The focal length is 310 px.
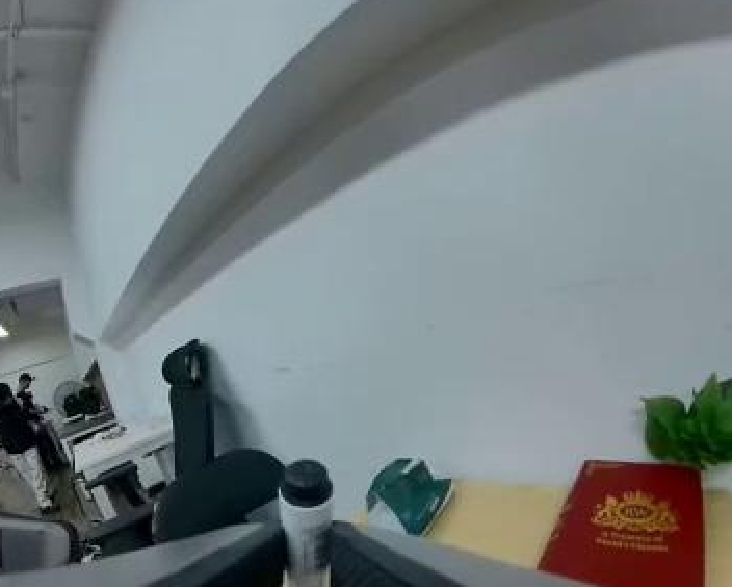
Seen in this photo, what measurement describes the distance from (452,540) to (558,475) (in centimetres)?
20.9

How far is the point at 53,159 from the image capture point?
189.6 centimetres

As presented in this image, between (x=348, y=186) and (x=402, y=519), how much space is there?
583 millimetres

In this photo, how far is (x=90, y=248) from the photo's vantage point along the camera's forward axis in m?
1.624

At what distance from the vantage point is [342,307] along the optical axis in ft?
2.191

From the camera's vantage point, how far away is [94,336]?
6.701ft

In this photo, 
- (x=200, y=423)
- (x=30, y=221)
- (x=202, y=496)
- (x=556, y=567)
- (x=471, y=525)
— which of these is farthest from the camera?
(x=30, y=221)

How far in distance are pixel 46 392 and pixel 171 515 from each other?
5506mm

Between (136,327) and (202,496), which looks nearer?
(202,496)

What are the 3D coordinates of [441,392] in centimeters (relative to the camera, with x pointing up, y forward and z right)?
(-17.4, 55.2, 14.2)

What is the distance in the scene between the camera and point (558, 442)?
43.7 cm

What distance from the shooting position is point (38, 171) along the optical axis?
1.891 meters

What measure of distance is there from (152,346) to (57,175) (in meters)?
2.254

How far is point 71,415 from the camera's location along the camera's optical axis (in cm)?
288.1

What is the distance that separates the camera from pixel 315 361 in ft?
2.415

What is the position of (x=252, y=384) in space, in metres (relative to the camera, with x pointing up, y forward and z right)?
(-0.282, 0.923, -0.359)

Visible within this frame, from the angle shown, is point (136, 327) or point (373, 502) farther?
point (136, 327)

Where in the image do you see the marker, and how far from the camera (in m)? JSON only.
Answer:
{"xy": [302, 556], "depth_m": 0.080}
